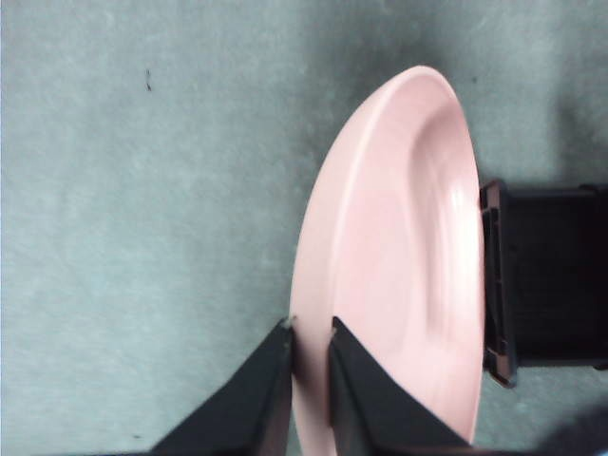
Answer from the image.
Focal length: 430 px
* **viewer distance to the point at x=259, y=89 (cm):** 31.5
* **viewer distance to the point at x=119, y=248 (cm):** 31.1
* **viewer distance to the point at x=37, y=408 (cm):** 30.3
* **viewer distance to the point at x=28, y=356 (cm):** 30.7
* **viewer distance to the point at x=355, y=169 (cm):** 11.7
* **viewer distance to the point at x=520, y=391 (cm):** 28.8
